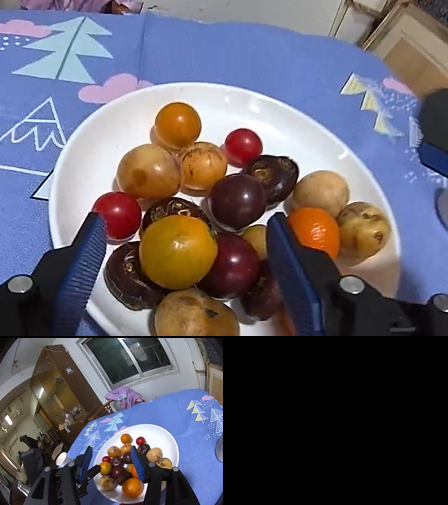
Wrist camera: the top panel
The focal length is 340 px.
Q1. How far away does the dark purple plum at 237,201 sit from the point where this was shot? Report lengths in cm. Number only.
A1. 20.9

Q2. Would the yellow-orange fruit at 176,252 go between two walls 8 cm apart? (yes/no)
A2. Yes.

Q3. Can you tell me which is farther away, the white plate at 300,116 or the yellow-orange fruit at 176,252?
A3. white plate

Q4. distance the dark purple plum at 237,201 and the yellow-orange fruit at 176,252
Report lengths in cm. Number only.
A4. 7.2

